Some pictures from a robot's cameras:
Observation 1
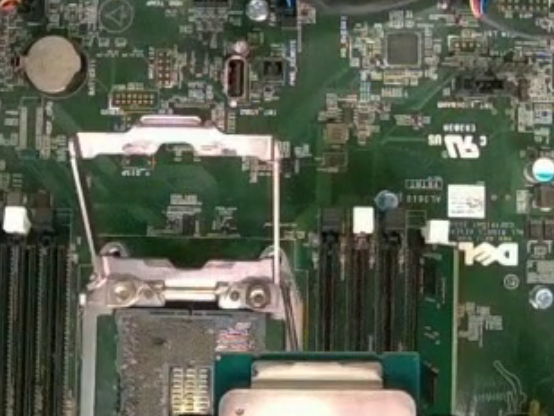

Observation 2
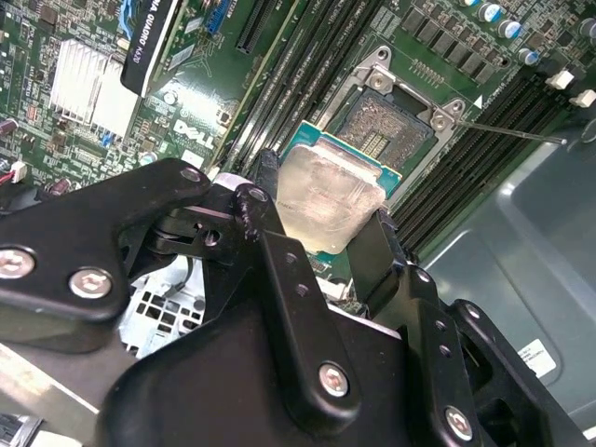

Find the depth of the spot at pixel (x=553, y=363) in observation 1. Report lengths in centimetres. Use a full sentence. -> The estimated depth of the spot at pixel (x=553, y=363) in observation 1 from the camera is 24.8 centimetres.
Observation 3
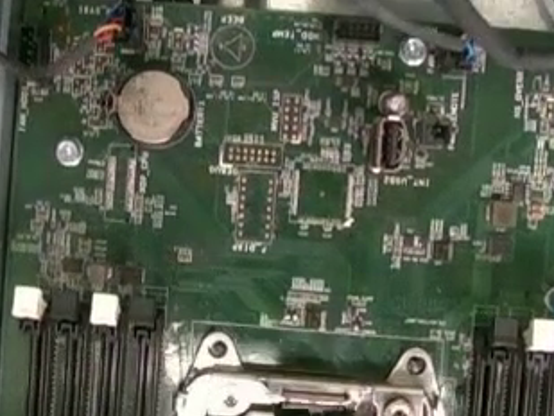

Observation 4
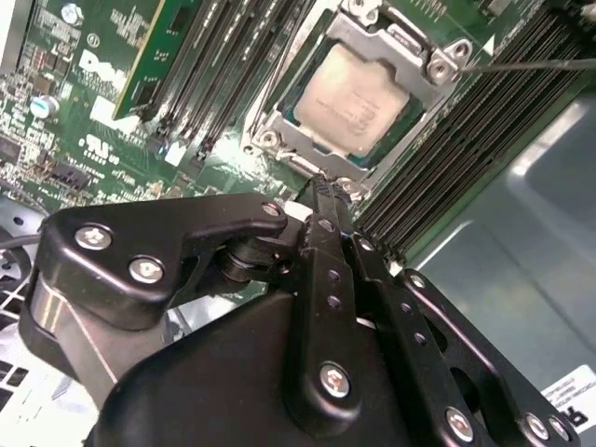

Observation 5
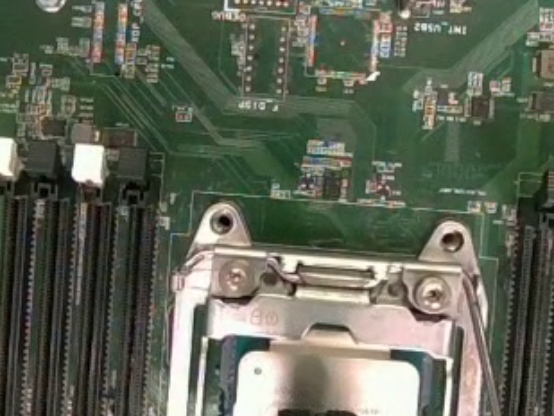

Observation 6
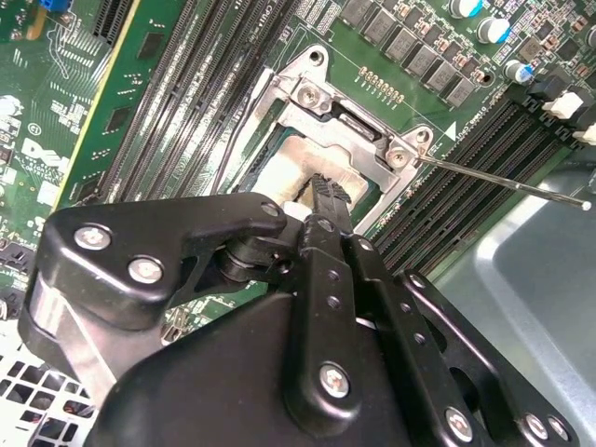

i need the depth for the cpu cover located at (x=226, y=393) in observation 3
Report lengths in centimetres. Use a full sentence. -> Along the camera's viewing axis, the cpu cover located at (x=226, y=393) in observation 3 is 19.9 centimetres out.
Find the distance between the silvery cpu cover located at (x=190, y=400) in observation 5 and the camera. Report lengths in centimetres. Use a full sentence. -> The distance between the lens and the silvery cpu cover located at (x=190, y=400) in observation 5 is 17.6 centimetres.
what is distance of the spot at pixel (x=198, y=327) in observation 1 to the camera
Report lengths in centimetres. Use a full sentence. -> Looking through the camera, the spot at pixel (x=198, y=327) in observation 1 is about 24.5 centimetres away.
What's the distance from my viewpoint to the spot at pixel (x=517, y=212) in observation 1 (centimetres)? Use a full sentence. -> Looking through the camera, the spot at pixel (x=517, y=212) in observation 1 is about 24.8 centimetres away.
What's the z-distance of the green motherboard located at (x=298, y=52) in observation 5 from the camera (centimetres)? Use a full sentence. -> The camera sees the green motherboard located at (x=298, y=52) in observation 5 at a depth of 17.2 centimetres.
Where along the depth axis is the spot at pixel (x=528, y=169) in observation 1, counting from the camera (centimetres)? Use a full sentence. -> The distance between the lens and the spot at pixel (x=528, y=169) in observation 1 is 24.6 centimetres.
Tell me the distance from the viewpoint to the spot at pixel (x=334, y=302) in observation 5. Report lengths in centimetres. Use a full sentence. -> The estimated depth of the spot at pixel (x=334, y=302) in observation 5 from the camera is 16.9 centimetres.
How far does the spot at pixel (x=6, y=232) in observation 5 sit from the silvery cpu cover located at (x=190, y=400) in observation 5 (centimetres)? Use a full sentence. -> The straight-line distance between the silvery cpu cover located at (x=190, y=400) in observation 5 and the spot at pixel (x=6, y=232) in observation 5 is 6.1 centimetres.
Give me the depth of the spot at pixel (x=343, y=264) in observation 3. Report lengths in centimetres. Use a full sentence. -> The distance from the camera to the spot at pixel (x=343, y=264) in observation 3 is 20.2 centimetres.
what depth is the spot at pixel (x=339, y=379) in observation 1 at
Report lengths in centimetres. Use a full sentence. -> The z-distance from the camera to the spot at pixel (x=339, y=379) in observation 1 is 16.2 centimetres.
